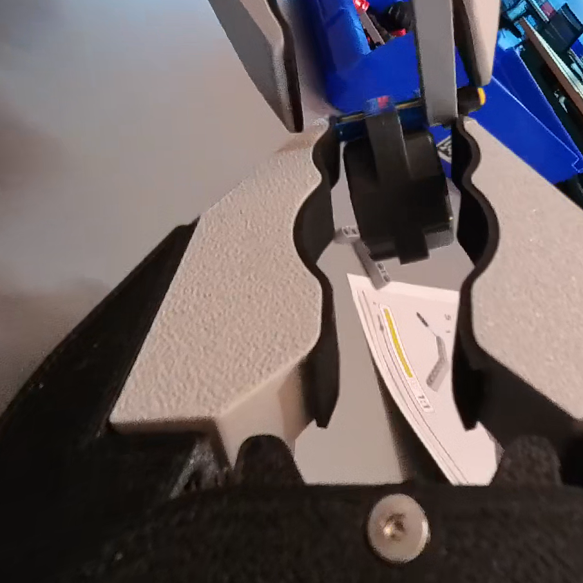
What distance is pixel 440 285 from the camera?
35.9 cm

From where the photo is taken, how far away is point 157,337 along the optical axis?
8.1 centimetres

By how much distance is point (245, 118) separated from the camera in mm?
296

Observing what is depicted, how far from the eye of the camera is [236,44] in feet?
0.418

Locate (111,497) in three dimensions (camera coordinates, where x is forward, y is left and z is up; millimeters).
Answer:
(67, 17, -20)

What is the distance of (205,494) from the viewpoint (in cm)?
6.1

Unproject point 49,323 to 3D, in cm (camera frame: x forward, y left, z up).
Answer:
(18.2, 6.9, -0.5)

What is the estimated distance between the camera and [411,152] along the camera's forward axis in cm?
11.8

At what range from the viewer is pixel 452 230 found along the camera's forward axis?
125 millimetres

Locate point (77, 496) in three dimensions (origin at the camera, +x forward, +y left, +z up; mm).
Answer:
(68, 21, -20)

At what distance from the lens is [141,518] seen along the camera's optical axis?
0.061 meters

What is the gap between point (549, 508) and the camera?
53 millimetres
